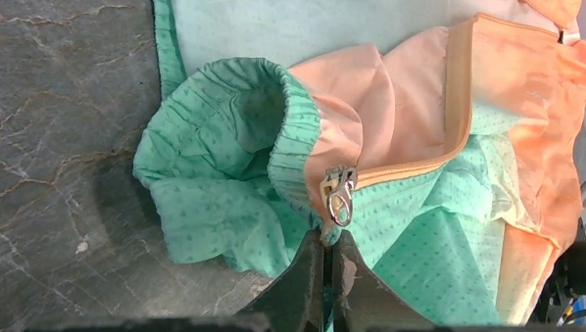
The spot at pixel <496, 287> is how far from the camera in mm? Just the number.
330
What's the difference between how far the spot at pixel <274, 49> is and how far the spot at pixel <189, 99> is from the camera in mm? Just the number.
62
Of the two, the spot at pixel <67, 151> and the spot at pixel <501, 173>, which one is farther back?
spot at pixel <501, 173>
In three-dimensional space, how far apart are the spot at pixel <274, 49> and the spot at pixel <380, 7> in mm? Just the number.
117
